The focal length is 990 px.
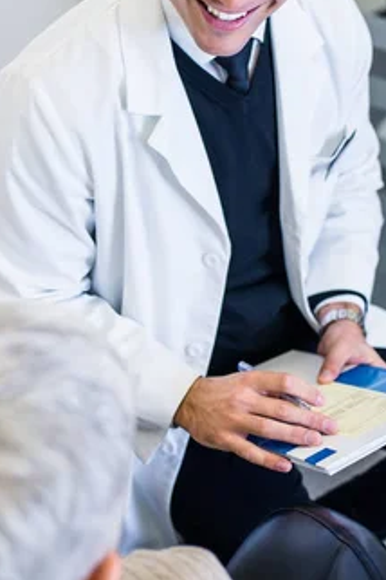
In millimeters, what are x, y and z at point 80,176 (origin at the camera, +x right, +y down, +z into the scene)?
(-141, -142, 1231)

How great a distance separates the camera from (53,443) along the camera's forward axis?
1.67 feet

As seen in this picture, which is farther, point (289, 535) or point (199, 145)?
point (199, 145)

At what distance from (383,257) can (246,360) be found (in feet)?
2.72

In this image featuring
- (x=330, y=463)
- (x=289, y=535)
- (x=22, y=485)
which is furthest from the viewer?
(x=330, y=463)

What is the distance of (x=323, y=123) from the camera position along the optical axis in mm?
1453

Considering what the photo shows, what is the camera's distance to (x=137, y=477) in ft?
4.55

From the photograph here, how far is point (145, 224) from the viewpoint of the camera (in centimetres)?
129

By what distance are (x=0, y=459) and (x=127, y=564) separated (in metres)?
0.31

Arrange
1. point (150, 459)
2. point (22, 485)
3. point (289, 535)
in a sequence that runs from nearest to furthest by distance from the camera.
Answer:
point (22, 485) → point (289, 535) → point (150, 459)

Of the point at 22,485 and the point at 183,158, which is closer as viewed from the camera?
the point at 22,485

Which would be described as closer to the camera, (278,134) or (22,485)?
(22,485)

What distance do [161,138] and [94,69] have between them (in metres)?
0.12

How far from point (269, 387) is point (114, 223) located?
29 centimetres

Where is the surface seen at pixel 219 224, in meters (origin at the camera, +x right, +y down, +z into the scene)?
(0.03, -0.09, 1.30)

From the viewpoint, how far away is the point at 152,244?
1303mm

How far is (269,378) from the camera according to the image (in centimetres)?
124

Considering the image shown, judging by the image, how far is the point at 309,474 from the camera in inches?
76.7

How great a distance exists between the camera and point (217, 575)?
0.74 metres

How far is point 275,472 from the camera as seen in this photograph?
1.38 m

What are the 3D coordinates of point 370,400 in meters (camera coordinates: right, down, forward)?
(0.23, 0.14, 1.27)

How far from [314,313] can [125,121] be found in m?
0.47

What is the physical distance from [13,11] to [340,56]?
1371 millimetres
